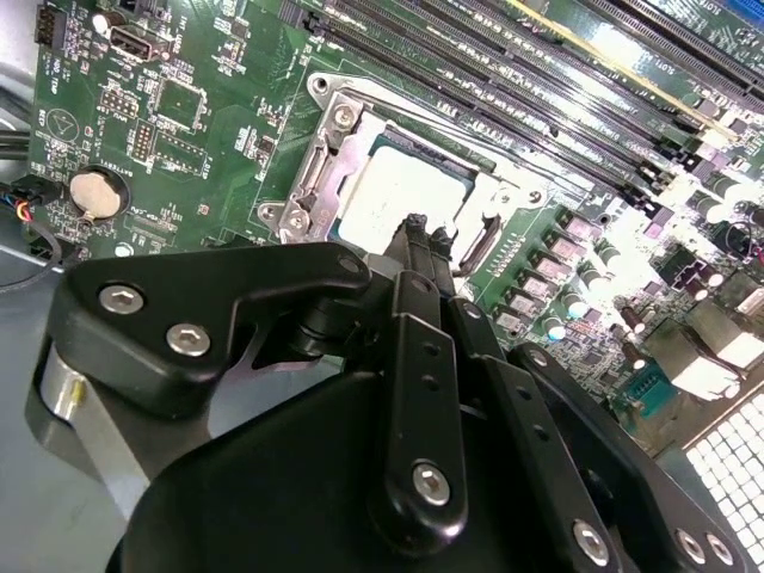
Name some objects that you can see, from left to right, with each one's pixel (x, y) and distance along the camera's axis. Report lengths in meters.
- cylindrical capacitor: [103, 23]; 0.153 m
- black memory slot: [466, 105]; 0.172 m
- black memory slot: [491, 42]; 0.161 m
- cylindrical capacitor: [554, 327]; 0.215 m
- cylindrical capacitor: [575, 307]; 0.208 m
- cylindrical capacitor: [597, 284]; 0.202 m
- cylindrical capacitor: [614, 260]; 0.196 m
- cylindrical capacitor: [617, 330]; 0.223 m
- black memory slot: [618, 156]; 0.180 m
- cylindrical capacitor: [629, 315]; 0.214 m
- cylindrical capacitor: [632, 353]; 0.223 m
- green motherboard: [635, 128]; 0.174 m
- cylindrical capacitor: [695, 288]; 0.200 m
- cylindrical capacitor: [709, 275]; 0.195 m
- cylindrical capacitor: [714, 211]; 0.184 m
- cylindrical capacitor: [733, 191]; 0.179 m
- black memory slot: [743, 87]; 0.162 m
- cylindrical capacitor: [755, 213]; 0.192 m

